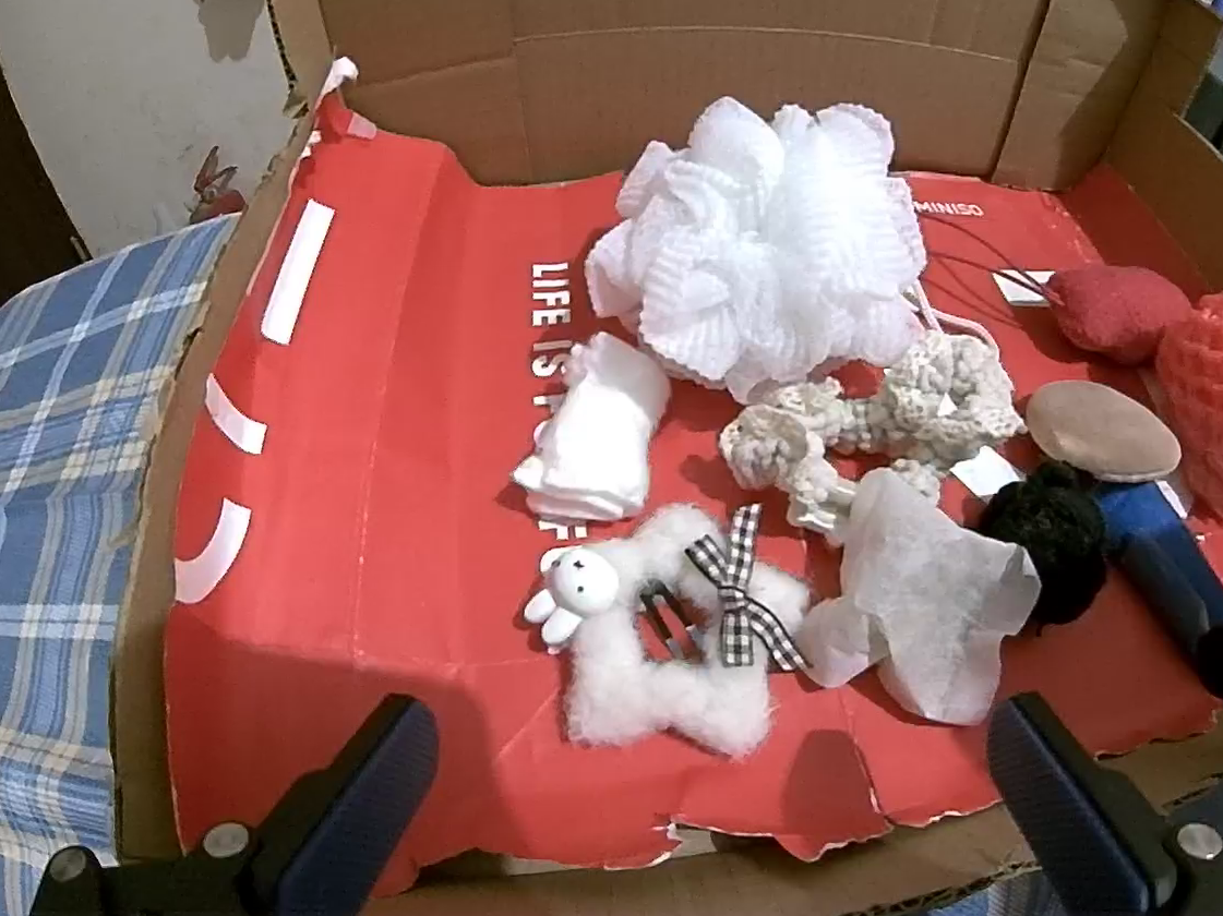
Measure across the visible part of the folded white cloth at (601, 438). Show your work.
Actual size ≈ 2.8 cm
Opposite edges: (552, 415), (649, 461)
Size in the image = √((649 - 552)² + (461 - 415)²) = 107 px
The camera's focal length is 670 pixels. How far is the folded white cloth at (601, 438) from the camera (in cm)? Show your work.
Distance = focal length × actual size / size in the image = 670 × 2.8 / 107 = 17.5 cm
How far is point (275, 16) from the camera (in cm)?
12.9
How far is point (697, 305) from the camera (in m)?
0.15
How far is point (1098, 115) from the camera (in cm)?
24.0
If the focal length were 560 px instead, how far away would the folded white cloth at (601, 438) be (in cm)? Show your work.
Distance = focal length × actual size / size in the image = 560 × 2.8 / 107 = 14.7 cm
